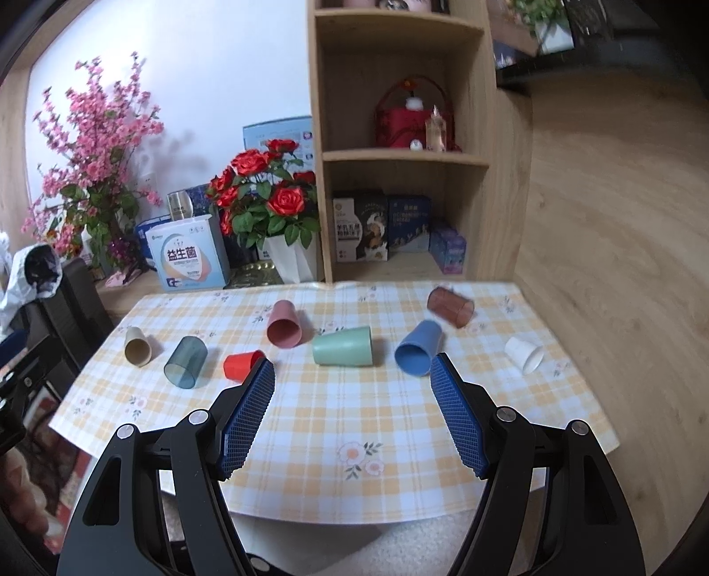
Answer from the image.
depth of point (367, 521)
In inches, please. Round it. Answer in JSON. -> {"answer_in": 10}
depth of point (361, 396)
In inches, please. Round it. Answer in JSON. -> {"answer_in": 17}
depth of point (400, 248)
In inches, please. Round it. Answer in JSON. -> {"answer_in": 38}
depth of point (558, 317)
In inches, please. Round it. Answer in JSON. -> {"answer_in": 20}
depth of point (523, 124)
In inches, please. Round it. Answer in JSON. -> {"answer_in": 19}
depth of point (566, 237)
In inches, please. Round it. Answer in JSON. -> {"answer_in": 18}
